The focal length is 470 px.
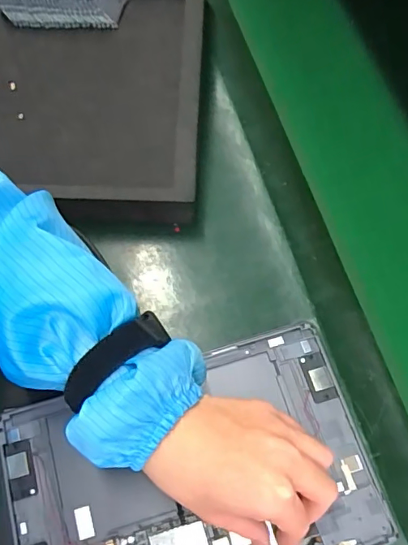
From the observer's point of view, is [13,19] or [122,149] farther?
[13,19]

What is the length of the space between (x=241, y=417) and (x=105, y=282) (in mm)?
114

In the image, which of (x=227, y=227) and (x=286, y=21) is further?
(x=286, y=21)

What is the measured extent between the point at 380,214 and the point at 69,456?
360mm

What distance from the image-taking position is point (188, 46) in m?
0.504

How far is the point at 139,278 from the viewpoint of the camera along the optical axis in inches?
16.69

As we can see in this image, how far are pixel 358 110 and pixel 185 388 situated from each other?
394 millimetres

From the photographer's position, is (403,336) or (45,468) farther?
(403,336)

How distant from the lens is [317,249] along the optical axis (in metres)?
0.431

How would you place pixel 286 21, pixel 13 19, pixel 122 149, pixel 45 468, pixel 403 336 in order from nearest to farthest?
1. pixel 45 468
2. pixel 403 336
3. pixel 122 149
4. pixel 13 19
5. pixel 286 21

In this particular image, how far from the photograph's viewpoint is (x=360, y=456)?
0.333 metres

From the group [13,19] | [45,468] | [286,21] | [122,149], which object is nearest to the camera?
[45,468]

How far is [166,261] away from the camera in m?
0.432

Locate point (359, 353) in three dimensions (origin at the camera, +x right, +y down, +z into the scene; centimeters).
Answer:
(12.8, 7.1, 38.8)

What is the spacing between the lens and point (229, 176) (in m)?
0.472

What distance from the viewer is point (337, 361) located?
1.273ft

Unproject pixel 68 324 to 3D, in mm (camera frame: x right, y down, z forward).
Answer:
(-80, 33, 277)

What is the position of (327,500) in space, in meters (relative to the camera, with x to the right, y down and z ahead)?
(0.076, 0.143, 0.279)

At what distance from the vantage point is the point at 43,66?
1.683ft

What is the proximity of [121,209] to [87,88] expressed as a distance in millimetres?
159

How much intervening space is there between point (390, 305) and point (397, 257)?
4.8 centimetres

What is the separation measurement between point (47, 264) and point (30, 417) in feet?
0.461

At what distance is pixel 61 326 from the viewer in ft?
0.913
